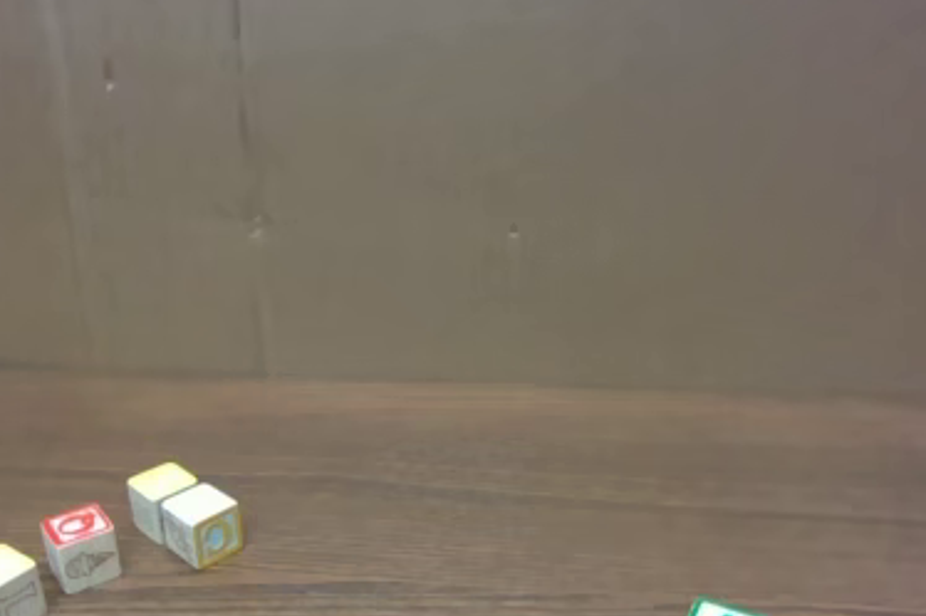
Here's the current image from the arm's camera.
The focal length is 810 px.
(1) Scanning this image right to left, as in Arabic, would you reach the picture cube near <204, 528> before or after the centre?
1: before
2: after
Solution: 2
(2) If the image were mistakenly rotated 180 degrees, which side of centre would the red-faced cube near <75, 533> land on, right or left?
1: right
2: left
Solution: 1
(3) If a printed copy of the photo were rotated by 180 degrees once, where would the red-faced cube near <75, 533> be, left or right?
1: left
2: right
Solution: 2
